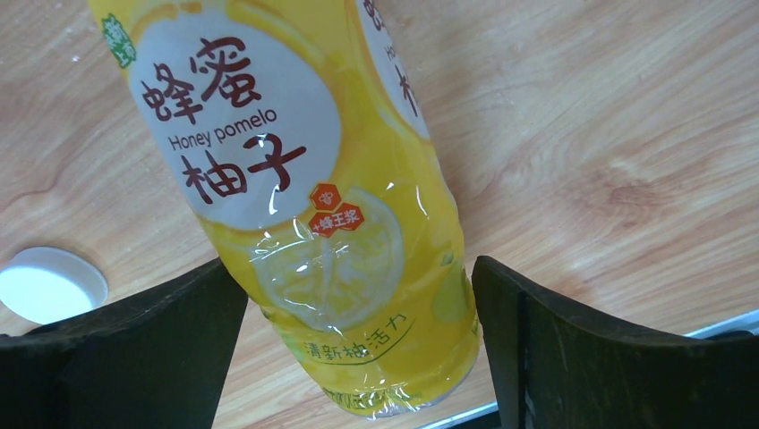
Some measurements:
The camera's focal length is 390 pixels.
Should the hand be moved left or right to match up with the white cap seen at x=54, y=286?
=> Left
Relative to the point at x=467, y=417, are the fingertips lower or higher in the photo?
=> Higher
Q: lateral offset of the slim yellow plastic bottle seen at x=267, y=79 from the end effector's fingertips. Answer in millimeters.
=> Left 17 mm
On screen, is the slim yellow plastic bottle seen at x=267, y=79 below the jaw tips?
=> No
